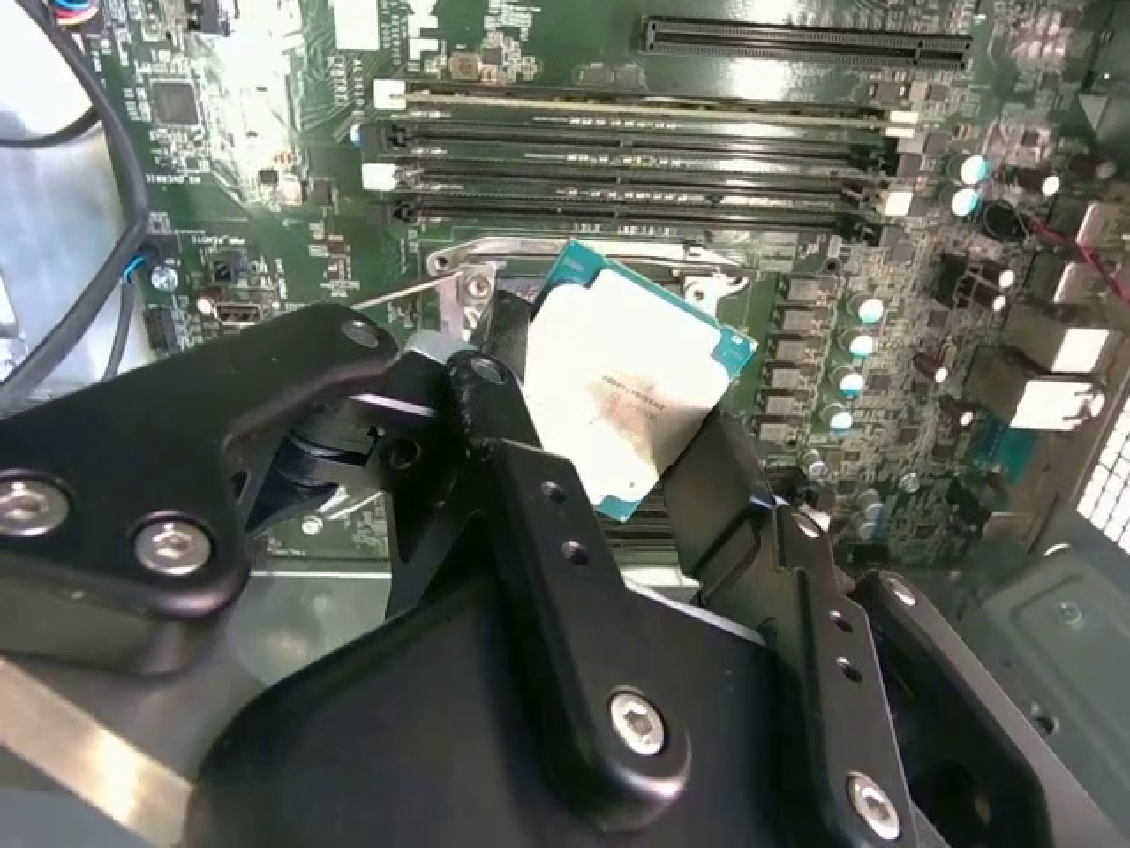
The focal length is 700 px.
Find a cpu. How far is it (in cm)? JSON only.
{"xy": [627, 398], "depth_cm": 14.4}
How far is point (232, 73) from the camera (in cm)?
19.6
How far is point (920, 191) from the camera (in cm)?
21.7
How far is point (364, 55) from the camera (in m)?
0.20
